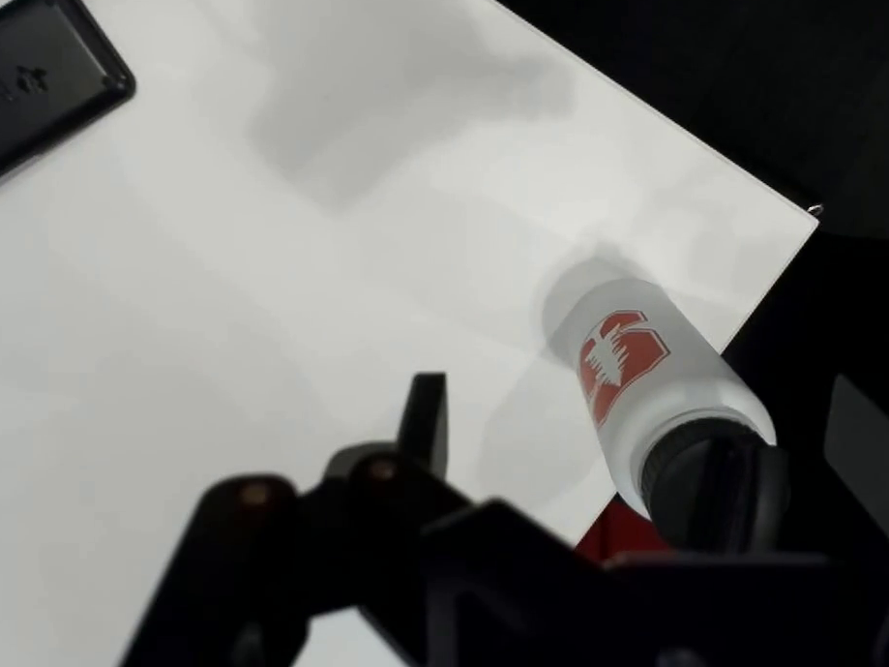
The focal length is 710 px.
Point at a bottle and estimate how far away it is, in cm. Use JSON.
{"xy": [675, 411], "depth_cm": 36.5}
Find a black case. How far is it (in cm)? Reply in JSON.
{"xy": [26, 77], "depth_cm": 48.0}
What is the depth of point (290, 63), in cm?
49.5
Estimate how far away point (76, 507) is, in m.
0.603
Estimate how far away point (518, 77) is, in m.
0.503
